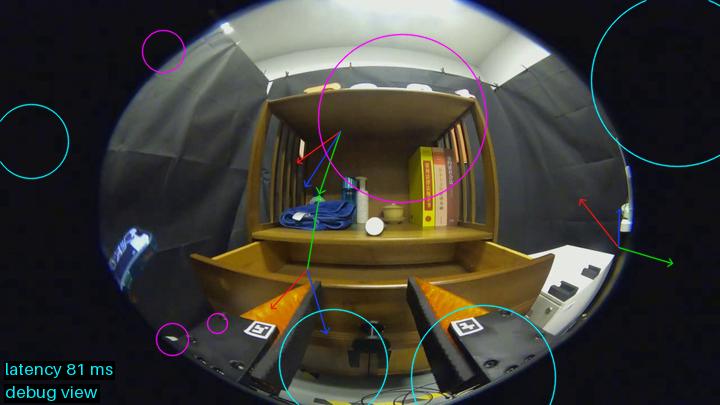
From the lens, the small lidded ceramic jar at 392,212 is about 630 millimeters away.
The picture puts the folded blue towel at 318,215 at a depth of 464 millimeters.
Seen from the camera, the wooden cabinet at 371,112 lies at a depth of 482 millimeters.
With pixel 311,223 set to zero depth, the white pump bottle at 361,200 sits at 209 millimeters.
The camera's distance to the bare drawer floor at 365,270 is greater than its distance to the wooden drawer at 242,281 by 285 millimeters.
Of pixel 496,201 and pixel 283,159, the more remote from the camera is pixel 283,159.
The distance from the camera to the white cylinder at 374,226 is 379 millimeters.
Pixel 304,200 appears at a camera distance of 711 millimeters.
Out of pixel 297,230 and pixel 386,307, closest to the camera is pixel 386,307.
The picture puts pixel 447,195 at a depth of 529 millimeters.
